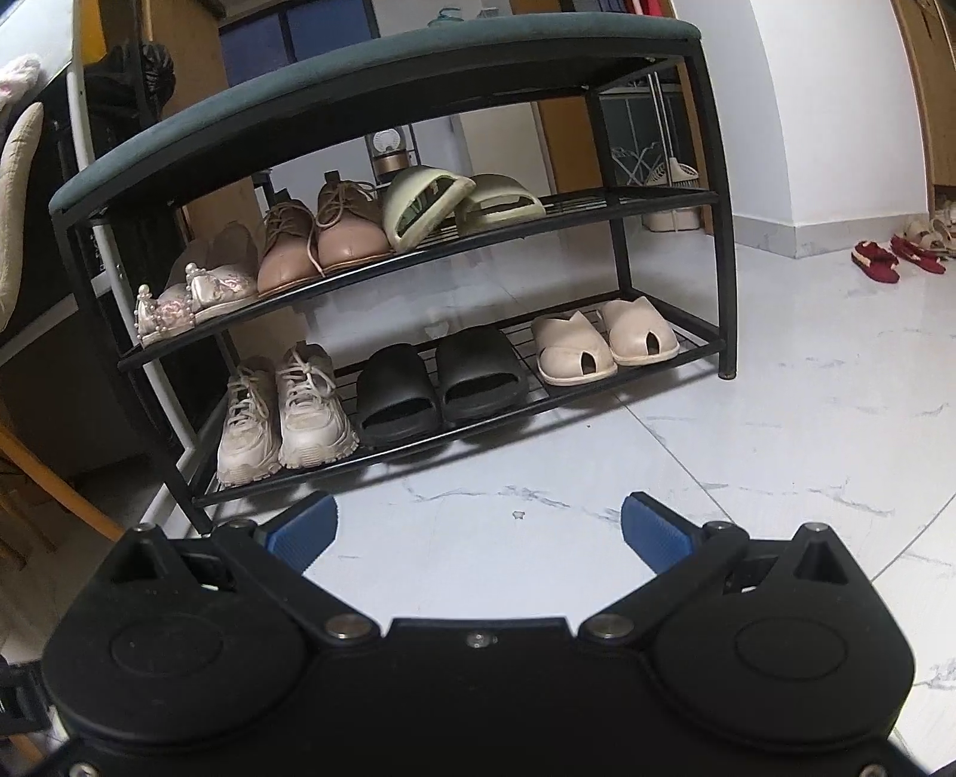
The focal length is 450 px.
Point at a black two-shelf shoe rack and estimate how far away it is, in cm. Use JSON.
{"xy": [340, 95], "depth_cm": 37.2}
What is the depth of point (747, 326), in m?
0.747
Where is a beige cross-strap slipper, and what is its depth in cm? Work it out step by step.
Position in the image: (572, 352)
Opposite edges: (537, 355), (606, 343)
Apparent size = √((606 - 537)² + (355 - 343)²) = 70 px
Physical size ≈ 9.9 cm
Depth = focal length × physical size / apparent size = 450 × 9.9 / 70 = 63.6 cm
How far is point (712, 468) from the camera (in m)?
0.473
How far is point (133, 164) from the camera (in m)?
0.330
